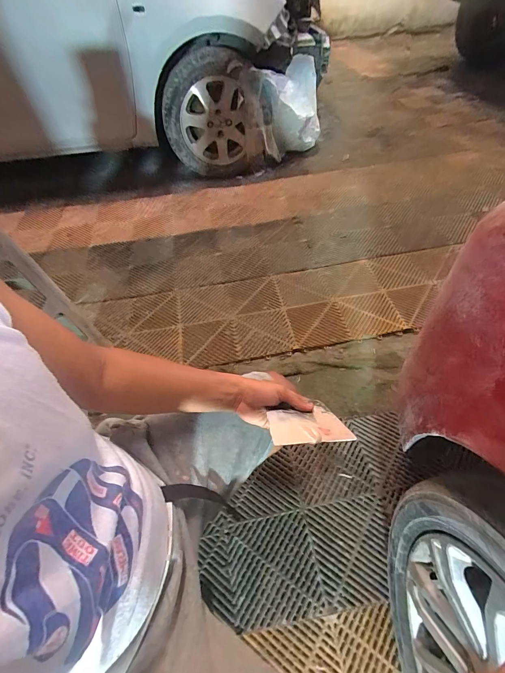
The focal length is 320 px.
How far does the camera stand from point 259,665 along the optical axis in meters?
0.423

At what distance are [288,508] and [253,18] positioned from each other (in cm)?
182.8

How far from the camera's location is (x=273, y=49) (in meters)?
1.498

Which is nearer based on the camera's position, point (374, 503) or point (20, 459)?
point (20, 459)

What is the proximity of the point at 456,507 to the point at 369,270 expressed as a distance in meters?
1.069

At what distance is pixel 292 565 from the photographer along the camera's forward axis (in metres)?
0.716

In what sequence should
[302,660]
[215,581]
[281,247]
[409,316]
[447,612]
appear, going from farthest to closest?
[281,247]
[409,316]
[215,581]
[302,660]
[447,612]

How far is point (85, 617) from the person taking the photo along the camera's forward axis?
0.271 m

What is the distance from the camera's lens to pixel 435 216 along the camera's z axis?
1.552 m

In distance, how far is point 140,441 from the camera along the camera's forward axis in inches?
21.02

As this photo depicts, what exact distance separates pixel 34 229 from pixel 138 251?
623 mm

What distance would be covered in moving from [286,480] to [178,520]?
1.281ft

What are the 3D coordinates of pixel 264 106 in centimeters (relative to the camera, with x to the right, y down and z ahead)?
(6.0, -119.0, 166.2)

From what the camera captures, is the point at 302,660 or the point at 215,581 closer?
the point at 302,660

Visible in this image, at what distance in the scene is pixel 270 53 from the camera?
5.019ft

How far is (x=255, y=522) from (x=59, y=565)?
592mm

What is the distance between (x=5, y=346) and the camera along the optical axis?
0.862 ft

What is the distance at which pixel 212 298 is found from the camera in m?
1.280

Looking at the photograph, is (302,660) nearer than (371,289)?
Yes

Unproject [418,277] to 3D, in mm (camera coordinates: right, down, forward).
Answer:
(652, -230, 1257)

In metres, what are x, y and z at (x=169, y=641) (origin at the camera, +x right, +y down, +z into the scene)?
(-0.104, 0.385, 0.404)

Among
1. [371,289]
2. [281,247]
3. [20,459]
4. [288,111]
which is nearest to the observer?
[20,459]

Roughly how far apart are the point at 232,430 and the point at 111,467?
9.02 inches
